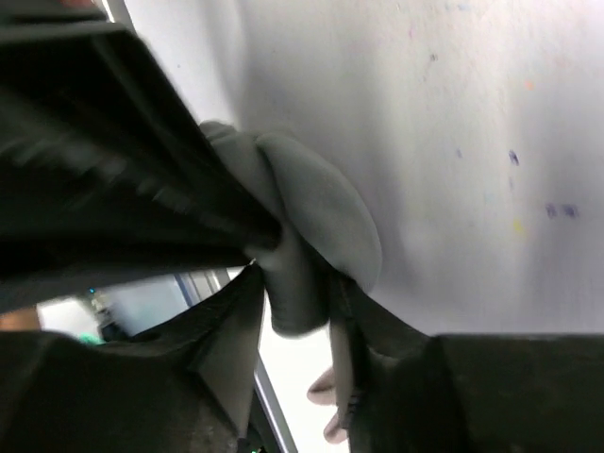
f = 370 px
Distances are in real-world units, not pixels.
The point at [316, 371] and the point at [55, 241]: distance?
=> ~6.5 inches
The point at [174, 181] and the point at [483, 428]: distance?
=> ~3.2 inches
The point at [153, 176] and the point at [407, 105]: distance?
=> ~2.7 inches
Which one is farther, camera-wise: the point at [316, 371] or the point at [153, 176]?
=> the point at [316, 371]
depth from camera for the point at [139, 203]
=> ~3.1 inches
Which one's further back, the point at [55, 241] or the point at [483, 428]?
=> the point at [55, 241]
